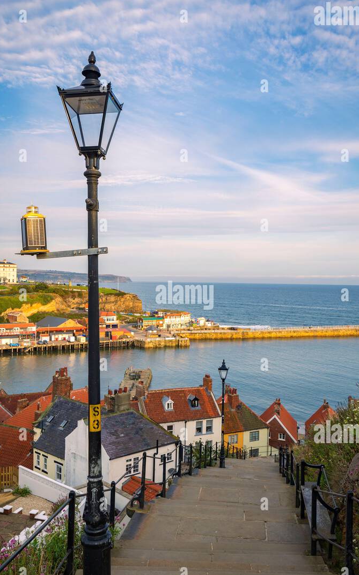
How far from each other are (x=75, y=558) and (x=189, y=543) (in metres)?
1.77

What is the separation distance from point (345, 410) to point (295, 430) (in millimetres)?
33597

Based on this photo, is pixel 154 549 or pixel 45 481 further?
pixel 45 481

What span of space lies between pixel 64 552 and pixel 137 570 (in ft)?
2.89

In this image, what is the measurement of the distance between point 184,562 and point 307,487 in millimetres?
2942

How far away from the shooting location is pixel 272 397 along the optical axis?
58580 mm

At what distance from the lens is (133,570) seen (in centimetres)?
504

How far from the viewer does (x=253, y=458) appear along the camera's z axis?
32419 millimetres

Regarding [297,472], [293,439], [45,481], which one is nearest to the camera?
[297,472]

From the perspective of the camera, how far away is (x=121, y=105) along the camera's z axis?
454cm

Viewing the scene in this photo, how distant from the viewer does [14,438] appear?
1126 inches

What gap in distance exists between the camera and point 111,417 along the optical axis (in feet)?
77.2

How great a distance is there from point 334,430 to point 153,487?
4910mm

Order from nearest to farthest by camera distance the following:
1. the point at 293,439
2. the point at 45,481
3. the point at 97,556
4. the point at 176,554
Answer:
the point at 97,556 < the point at 176,554 < the point at 45,481 < the point at 293,439

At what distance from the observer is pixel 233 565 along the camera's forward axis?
536 centimetres

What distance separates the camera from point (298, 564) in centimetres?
552

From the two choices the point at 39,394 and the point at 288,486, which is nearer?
the point at 288,486

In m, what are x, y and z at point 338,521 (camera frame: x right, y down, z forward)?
(2.30, 3.38, 6.22)

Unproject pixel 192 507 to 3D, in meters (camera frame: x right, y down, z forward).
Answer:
(0.24, 4.06, 8.00)

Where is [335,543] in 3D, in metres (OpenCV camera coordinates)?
(1.88, 3.08, 5.18)

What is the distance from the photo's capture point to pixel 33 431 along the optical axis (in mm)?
29920

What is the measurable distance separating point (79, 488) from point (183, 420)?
60.1ft

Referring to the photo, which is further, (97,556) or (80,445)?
(80,445)
